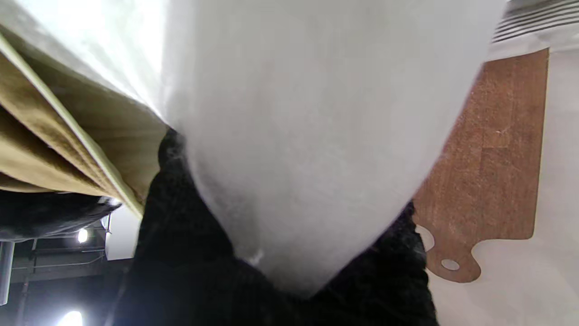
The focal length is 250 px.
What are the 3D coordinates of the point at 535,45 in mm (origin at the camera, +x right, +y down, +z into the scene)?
(316, -160, 304)

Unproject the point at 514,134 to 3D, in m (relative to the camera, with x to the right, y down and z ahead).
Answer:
(0.291, -0.049, 0.307)

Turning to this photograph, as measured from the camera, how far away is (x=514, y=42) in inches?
12.58

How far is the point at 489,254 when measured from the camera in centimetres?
31.6

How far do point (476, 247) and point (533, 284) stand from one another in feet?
0.21

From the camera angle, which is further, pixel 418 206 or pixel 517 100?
pixel 418 206

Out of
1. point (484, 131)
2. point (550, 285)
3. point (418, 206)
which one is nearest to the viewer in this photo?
point (550, 285)

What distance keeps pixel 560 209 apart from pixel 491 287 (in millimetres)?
120

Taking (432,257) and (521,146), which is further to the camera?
(432,257)

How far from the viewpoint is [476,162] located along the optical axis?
0.33 metres

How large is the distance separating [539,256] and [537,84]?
0.676 feet

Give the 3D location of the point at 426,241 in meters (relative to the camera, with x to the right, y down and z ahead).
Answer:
(0.215, 0.103, 0.370)

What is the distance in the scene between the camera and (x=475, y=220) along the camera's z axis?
328mm

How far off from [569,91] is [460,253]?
0.756ft

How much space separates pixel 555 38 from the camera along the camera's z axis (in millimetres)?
291

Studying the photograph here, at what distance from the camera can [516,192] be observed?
30.1cm

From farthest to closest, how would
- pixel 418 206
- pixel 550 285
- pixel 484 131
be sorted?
1. pixel 418 206
2. pixel 484 131
3. pixel 550 285

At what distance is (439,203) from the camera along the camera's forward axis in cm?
36.1

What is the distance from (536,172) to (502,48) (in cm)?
17.2

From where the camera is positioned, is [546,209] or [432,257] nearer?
[546,209]

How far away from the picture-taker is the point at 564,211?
273mm

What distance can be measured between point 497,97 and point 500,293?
25.2cm

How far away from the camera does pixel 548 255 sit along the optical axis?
0.914ft
